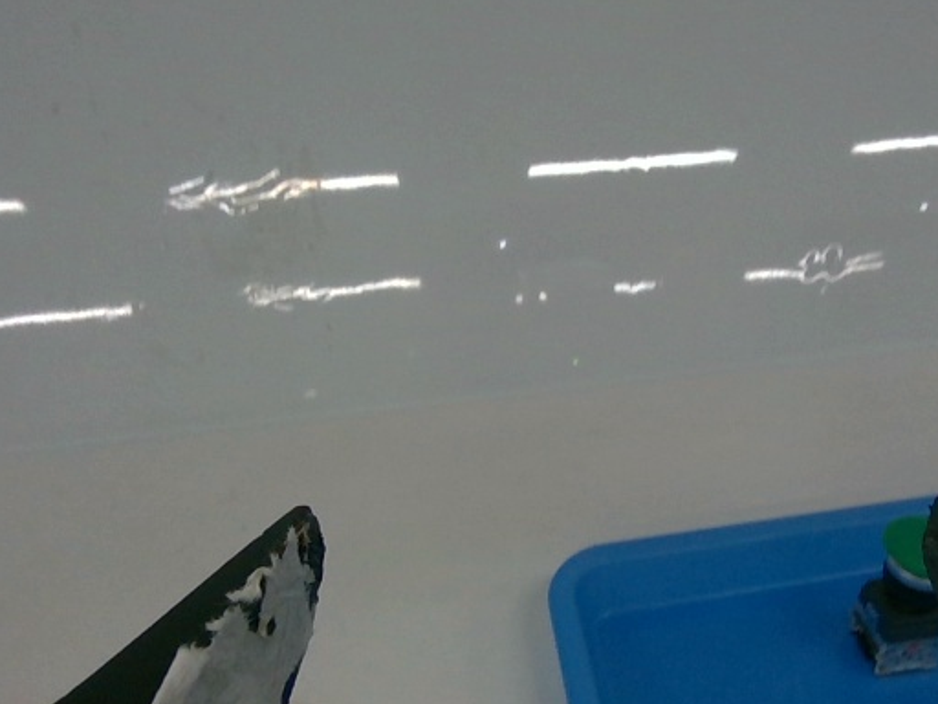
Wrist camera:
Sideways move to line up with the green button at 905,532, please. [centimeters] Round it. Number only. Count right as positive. 15
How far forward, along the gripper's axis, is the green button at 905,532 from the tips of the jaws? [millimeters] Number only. 176
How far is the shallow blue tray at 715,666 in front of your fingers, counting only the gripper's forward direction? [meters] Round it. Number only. 0.16
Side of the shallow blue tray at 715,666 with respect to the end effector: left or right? right
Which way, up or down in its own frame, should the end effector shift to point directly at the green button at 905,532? down
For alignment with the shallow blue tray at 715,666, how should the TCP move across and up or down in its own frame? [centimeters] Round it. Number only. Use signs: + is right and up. [7, -24]
